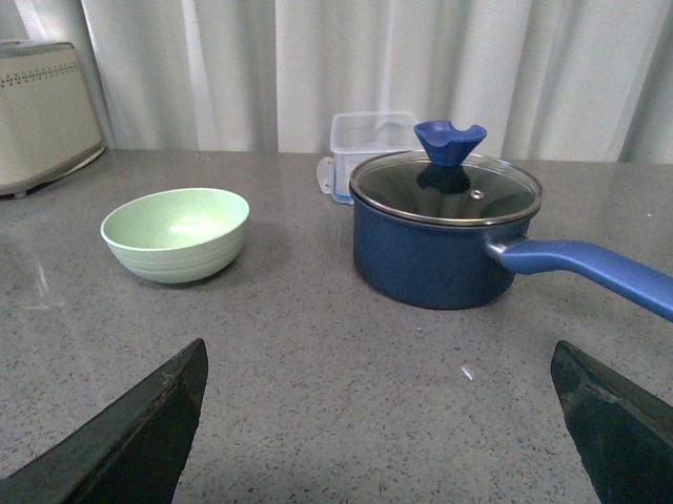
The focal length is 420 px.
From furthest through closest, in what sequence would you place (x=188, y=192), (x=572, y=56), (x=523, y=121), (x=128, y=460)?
1. (x=523, y=121)
2. (x=572, y=56)
3. (x=188, y=192)
4. (x=128, y=460)

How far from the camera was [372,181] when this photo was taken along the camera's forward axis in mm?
377

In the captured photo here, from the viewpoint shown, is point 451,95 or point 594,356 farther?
point 451,95

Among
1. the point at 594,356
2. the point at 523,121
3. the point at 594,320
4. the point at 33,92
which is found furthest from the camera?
the point at 523,121

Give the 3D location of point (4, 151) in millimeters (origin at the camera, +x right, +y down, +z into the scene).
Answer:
(-437, -139, 545)

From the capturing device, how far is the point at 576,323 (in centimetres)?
34.6

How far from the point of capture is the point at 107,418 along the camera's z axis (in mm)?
72

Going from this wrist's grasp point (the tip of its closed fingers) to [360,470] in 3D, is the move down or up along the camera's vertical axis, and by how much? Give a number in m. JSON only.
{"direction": "down", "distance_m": 0.099}

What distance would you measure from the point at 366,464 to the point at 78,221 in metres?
0.466

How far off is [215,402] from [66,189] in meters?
0.490

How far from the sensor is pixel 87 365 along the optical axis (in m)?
0.306

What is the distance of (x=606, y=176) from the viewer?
2.130ft

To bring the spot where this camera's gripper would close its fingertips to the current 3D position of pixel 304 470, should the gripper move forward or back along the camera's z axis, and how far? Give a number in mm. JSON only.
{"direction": "forward", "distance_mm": 135}

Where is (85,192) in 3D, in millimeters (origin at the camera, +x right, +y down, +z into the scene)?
(-357, -92, 590)

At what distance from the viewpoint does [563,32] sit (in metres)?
0.638

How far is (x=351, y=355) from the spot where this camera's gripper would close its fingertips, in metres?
0.219

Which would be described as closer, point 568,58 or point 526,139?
point 568,58

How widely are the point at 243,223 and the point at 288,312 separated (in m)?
0.092

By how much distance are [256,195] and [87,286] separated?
0.252 m

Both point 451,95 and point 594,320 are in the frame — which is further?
point 451,95

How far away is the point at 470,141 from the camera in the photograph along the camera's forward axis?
33.5 centimetres

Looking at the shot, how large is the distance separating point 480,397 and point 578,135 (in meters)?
0.606

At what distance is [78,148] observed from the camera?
0.673 m

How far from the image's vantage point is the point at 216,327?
34.2cm

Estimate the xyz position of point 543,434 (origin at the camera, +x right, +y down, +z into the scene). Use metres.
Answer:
(0.127, 0.109, 0.256)

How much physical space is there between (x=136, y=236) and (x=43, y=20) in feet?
1.663

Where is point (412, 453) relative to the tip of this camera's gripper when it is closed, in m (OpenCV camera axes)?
(0.037, 0.093, 0.145)
